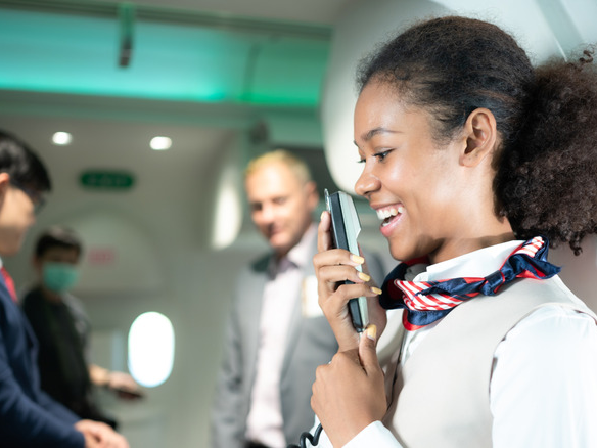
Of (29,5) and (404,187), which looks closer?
(404,187)

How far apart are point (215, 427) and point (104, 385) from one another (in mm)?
516

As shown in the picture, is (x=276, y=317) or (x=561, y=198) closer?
(x=561, y=198)

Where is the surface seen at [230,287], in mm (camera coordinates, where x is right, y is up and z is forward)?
(-281, -264, 2533)

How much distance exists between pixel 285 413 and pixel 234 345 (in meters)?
0.31

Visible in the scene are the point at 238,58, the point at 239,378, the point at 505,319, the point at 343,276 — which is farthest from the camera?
the point at 238,58

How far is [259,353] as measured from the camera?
6.60 ft

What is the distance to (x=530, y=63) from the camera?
0.69 metres

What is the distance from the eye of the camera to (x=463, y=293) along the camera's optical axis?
24.0 inches

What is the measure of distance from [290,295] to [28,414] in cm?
94

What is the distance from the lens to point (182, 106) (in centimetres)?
250

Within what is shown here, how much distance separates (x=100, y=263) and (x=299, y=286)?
841 mm

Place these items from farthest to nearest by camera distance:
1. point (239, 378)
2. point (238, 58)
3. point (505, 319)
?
point (238, 58) → point (239, 378) → point (505, 319)

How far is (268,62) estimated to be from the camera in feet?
8.43

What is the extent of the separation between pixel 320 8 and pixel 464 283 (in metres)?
1.24

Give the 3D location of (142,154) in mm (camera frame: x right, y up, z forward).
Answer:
(-640, 283, 2518)

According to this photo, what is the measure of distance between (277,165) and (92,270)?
83cm

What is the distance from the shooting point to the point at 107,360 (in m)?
2.35

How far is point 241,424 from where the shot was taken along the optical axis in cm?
203

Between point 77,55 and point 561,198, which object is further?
point 77,55

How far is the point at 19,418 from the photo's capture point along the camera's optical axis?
133 centimetres

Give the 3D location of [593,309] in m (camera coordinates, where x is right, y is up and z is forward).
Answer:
(0.36, -0.10, 0.75)

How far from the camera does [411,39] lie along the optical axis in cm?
68
